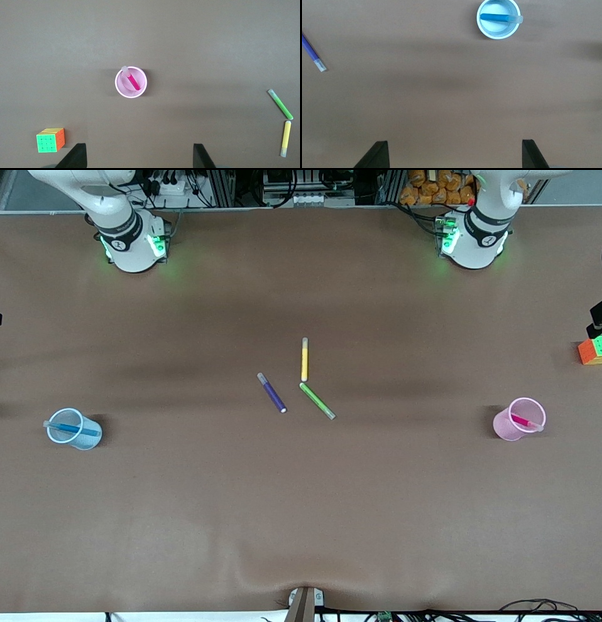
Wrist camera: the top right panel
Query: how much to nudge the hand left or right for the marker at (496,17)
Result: right: 3 inches
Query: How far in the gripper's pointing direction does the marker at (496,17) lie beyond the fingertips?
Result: about 14 inches
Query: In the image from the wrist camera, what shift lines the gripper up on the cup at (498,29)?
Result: right: 3 inches, up: 4 inches
